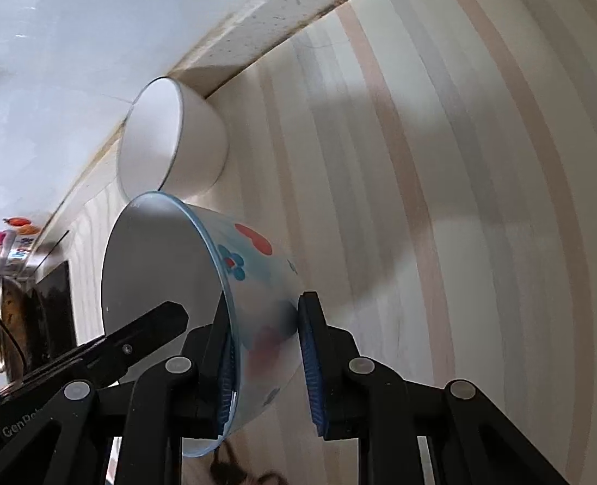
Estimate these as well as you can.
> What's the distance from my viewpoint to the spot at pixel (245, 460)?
25.6 cm
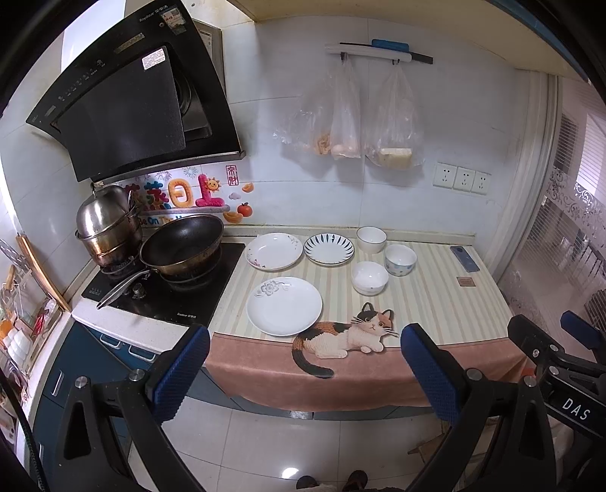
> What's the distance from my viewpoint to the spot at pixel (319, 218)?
88.9 cm
